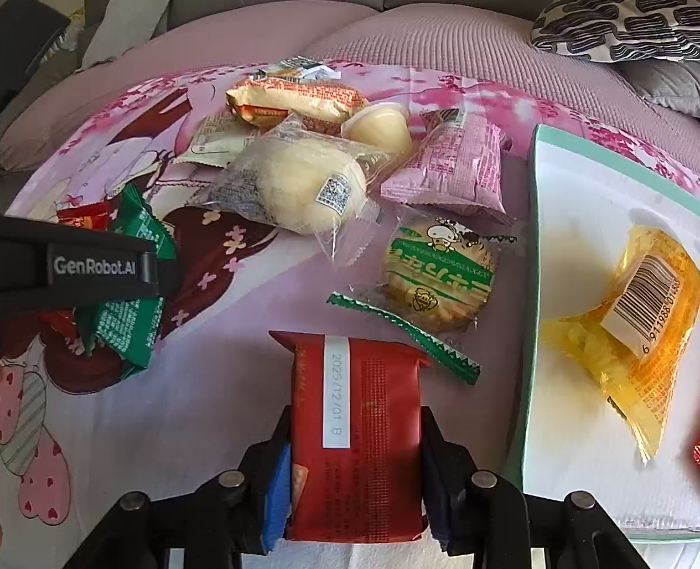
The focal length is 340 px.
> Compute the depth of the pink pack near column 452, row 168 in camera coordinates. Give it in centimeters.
Roughly 15.5 cm.
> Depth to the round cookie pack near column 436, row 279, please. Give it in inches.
Estimated at 5.3 in.
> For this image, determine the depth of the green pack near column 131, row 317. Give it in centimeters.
Close to 12.8 cm.
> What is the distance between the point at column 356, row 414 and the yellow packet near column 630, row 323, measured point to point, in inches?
Somewhere around 4.1 in.
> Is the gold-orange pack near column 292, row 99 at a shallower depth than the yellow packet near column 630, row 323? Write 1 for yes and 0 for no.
0
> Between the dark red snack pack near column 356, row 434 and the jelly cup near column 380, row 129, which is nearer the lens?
The dark red snack pack is nearer the lens.
